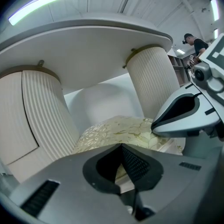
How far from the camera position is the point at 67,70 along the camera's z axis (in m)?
0.266

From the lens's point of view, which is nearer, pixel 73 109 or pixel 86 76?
pixel 86 76

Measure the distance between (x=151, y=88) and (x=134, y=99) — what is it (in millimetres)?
401

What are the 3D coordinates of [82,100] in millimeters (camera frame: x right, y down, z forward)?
(-285, -108, 607)

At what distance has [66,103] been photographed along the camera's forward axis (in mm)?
582

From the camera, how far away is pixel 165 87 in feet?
0.831

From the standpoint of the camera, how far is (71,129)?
25.8 cm

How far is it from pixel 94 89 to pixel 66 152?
0.562 meters

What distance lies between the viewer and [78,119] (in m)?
0.608

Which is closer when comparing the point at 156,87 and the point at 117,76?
the point at 156,87

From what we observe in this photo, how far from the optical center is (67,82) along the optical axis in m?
0.368

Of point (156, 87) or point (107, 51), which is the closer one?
point (107, 51)

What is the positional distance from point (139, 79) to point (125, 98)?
35.0cm

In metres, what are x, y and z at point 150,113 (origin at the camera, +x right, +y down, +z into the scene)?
(0.235, 0.007, 0.365)

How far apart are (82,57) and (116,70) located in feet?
0.965

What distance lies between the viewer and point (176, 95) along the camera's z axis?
0.085 m

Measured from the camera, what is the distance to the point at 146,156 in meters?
0.059
